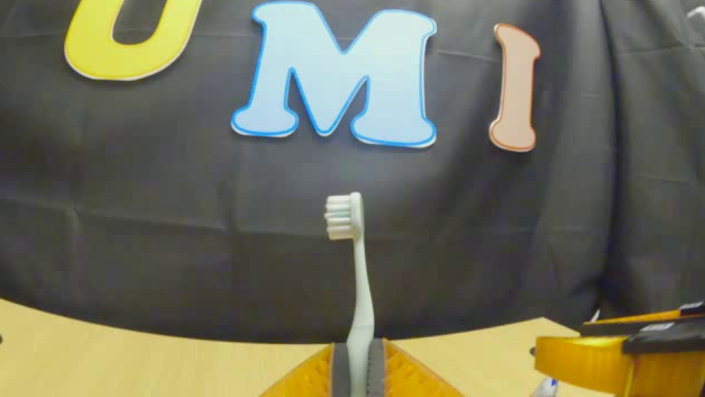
How much more distant from the viewpoint is point <597, 261> than point <287, 71>? Round it. Spell it out.
Answer: Twenty-four centimetres
Quick one: depth of the pale toothbrush at <364, 312>? Round it. Spell it out.
Answer: Fifteen centimetres
Can you tell how far point <430, 168> is from the camera? Round it. Spell it out.
Answer: Seventy-three centimetres
The pale toothbrush at <364, 312> is how far from point <190, 7>? Round it. Spell it out.
Answer: Seventy-five centimetres
From the camera, how far is point <78, 197>? Round it. Spell it out.
Answer: Fifty-four centimetres
Please report the distance between the lens and point <190, 7>. Round it. Spell it out.
Answer: Fifty-nine centimetres
